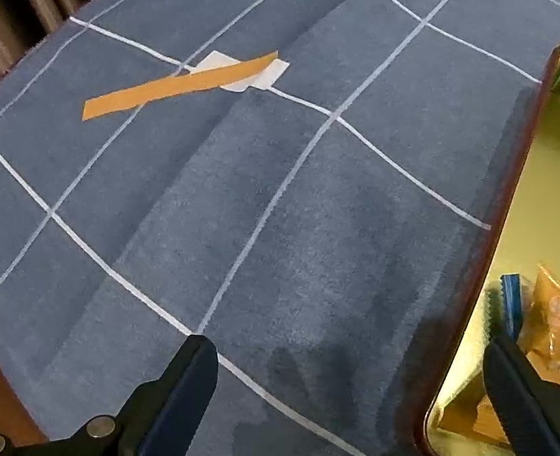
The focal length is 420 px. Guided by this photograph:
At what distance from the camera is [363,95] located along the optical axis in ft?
0.70

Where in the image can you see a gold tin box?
(552, 90)

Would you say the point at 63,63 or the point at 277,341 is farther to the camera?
the point at 63,63

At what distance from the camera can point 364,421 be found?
15.5 cm

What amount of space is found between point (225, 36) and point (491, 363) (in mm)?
258

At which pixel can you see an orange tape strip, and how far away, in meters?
(177,90), 0.248 meters

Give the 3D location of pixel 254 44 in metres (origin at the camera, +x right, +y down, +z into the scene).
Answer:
(-0.020, -0.121, 0.259)

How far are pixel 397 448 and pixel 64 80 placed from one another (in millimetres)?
315

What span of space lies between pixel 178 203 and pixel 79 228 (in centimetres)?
6.5

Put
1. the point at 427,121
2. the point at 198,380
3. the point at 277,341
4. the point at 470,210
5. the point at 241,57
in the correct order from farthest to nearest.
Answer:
the point at 241,57 > the point at 427,121 > the point at 470,210 > the point at 277,341 > the point at 198,380

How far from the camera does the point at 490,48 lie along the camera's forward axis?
0.24 meters

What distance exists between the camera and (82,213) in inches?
8.61

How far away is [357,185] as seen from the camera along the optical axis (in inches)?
7.50

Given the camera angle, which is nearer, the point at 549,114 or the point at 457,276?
the point at 457,276

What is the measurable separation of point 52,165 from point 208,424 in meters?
0.18

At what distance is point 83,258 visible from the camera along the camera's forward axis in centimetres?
20.7

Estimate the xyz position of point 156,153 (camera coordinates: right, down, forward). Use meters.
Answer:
(-0.071, -0.042, 0.229)

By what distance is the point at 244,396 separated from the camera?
0.534 ft

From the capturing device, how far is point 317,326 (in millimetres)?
165
